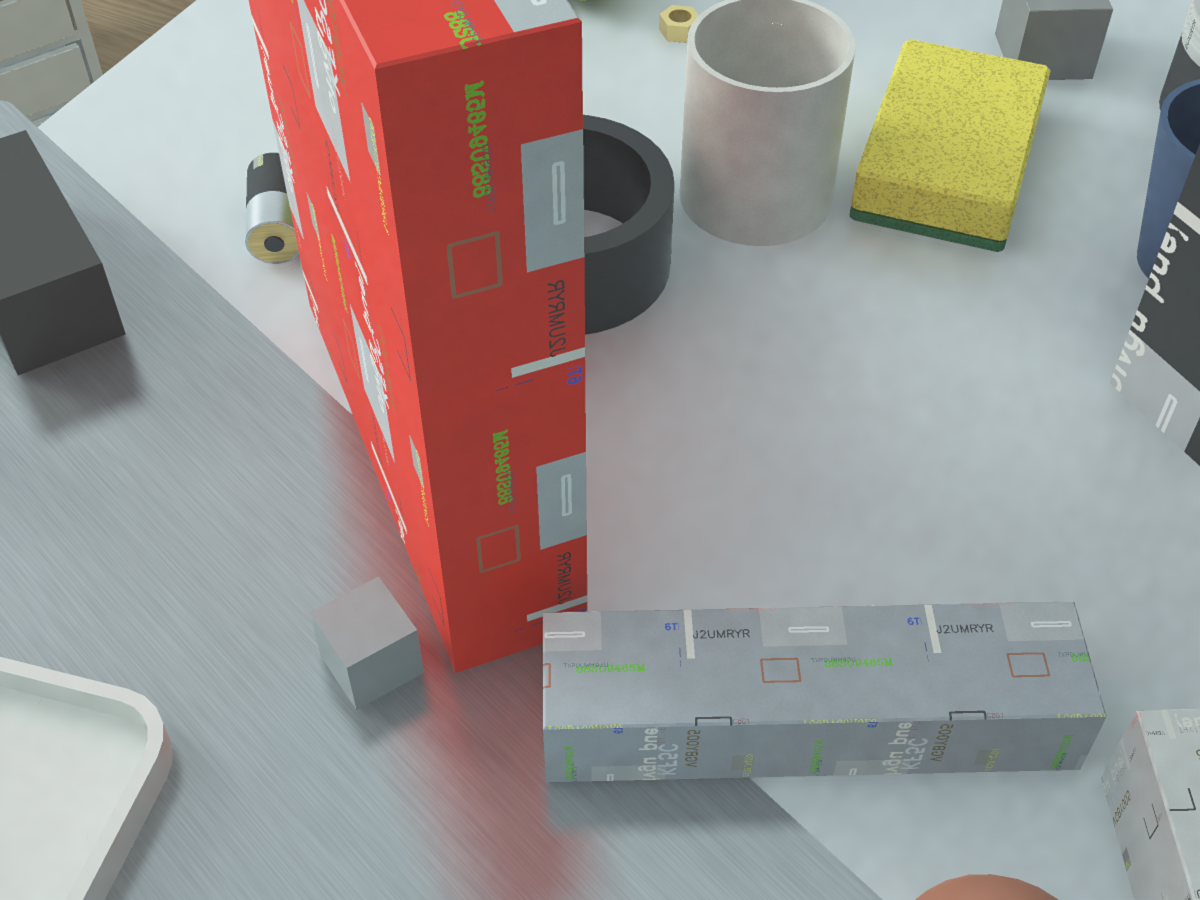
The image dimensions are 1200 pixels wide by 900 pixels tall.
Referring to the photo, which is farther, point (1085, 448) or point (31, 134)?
point (31, 134)

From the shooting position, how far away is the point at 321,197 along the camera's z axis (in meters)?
0.52

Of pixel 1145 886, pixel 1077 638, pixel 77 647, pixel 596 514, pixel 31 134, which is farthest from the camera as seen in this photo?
pixel 31 134

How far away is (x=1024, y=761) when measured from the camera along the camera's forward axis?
1.720 feet

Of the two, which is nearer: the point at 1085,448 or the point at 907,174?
the point at 1085,448

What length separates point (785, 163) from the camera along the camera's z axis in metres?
0.67

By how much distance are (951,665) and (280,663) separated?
0.794 ft

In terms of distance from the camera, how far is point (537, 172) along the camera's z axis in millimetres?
397

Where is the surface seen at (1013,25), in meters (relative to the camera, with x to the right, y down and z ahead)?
(0.215, -0.221, 0.787)

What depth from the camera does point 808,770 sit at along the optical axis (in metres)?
0.53

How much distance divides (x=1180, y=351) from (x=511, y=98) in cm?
34.5

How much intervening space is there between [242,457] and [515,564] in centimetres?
16.2

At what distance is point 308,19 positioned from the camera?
0.43 m

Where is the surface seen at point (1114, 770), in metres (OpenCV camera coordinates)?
(0.175, 0.109, 0.515)

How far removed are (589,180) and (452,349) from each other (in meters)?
0.30

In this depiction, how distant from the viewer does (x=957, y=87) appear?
0.74 meters

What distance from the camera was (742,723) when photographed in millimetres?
500
